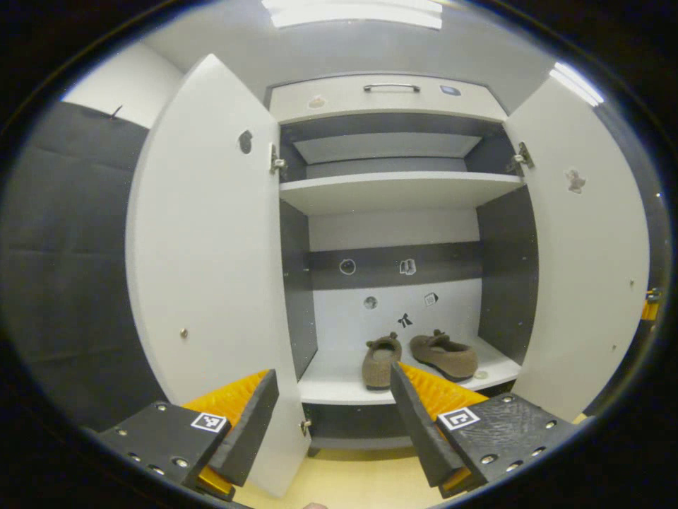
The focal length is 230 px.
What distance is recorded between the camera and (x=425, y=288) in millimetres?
605

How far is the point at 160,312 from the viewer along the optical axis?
0.398ft

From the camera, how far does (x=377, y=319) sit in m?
0.622

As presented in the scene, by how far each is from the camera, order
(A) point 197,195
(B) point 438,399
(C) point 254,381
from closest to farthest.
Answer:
1. (B) point 438,399
2. (C) point 254,381
3. (A) point 197,195

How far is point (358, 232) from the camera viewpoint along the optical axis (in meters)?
0.646

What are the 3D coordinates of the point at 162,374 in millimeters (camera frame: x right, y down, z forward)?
(-129, 101, 104)

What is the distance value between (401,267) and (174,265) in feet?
1.866

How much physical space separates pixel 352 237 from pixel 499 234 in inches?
16.39

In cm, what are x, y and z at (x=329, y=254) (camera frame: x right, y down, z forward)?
(-2.8, 0.1, 65.5)

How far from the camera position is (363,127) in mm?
421

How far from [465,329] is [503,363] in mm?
200

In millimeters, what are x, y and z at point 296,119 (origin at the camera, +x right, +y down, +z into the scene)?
(-80, -309, 371)

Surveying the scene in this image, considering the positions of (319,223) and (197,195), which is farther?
(319,223)

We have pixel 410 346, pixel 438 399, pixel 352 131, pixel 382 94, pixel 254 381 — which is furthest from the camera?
pixel 410 346

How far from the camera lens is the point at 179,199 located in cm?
14.9

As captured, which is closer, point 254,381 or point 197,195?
point 254,381

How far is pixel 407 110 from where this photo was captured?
0.345 meters

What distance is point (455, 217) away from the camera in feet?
1.956

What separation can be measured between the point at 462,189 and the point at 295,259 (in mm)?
412

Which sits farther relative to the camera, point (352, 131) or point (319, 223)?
point (319, 223)

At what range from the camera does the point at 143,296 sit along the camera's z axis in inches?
4.24

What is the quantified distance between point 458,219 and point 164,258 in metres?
0.681

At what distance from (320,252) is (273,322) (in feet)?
1.197
